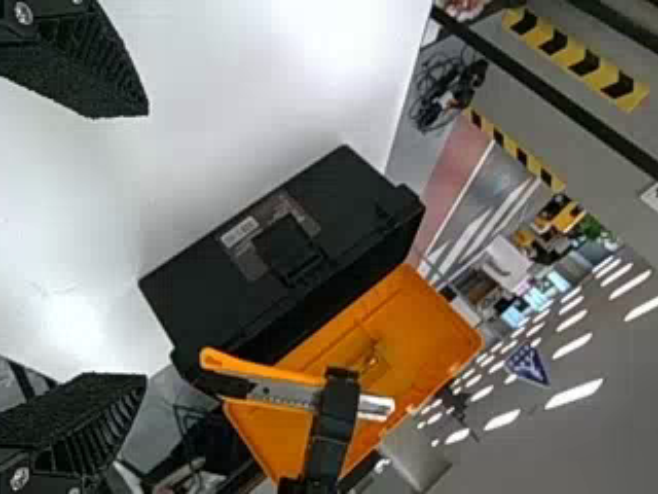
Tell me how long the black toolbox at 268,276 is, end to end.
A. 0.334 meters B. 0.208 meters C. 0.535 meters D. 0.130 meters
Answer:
A.
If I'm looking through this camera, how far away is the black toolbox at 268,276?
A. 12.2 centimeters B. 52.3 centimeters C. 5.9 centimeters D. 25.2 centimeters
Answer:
B.
